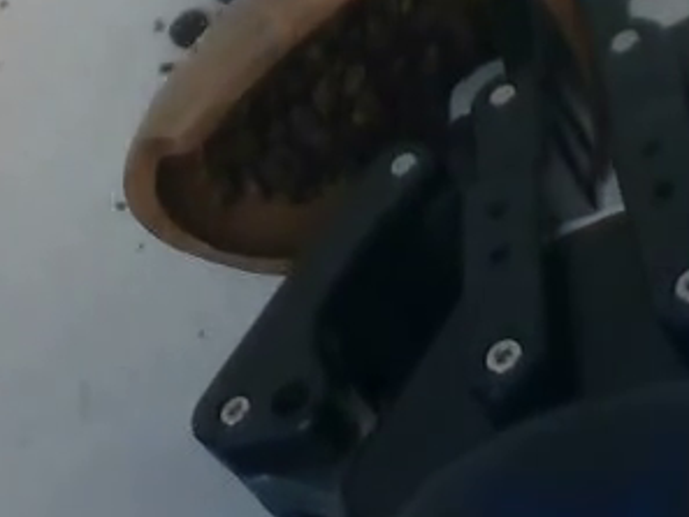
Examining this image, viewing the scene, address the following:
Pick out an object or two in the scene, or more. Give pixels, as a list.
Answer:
- cup [344,70]

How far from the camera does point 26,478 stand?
1.485 ft

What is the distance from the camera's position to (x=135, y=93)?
0.35 m

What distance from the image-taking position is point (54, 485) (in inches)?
17.87

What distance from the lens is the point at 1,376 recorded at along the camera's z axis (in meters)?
0.42

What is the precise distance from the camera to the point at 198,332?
400 mm

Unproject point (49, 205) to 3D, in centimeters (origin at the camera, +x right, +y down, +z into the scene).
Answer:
(-7.7, -1.4, 37.4)

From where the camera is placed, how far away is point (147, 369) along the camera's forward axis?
1.354 ft

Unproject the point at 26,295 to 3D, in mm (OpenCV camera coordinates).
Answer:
(-88, 10, 398)

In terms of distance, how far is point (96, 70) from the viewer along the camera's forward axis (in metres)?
0.34

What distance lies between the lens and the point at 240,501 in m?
0.45
